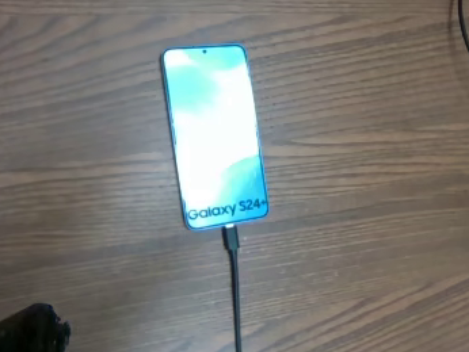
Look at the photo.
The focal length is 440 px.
The side of the gripper that the phone seen at (208, 73) is on is the left.
Seen from the camera, the phone seen at (208, 73) lies at a depth of 15in.
